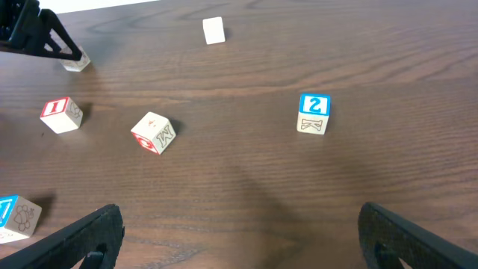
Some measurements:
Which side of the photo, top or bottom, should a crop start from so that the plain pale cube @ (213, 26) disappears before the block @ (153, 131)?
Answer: top
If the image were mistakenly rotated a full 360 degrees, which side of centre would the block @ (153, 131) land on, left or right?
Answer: left
